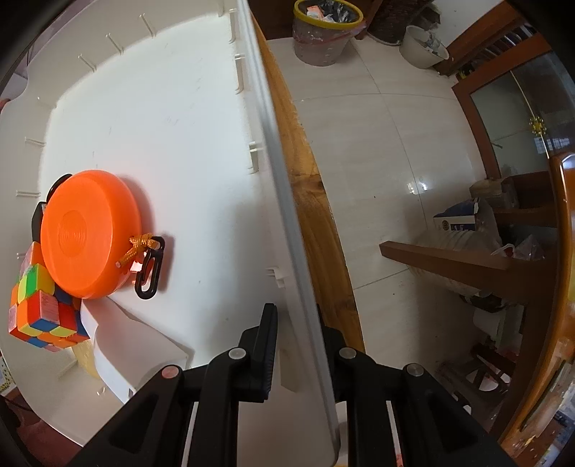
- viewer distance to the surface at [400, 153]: 31.2 inches
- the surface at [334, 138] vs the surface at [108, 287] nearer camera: the surface at [108, 287]
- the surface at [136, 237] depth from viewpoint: 3.9 inches
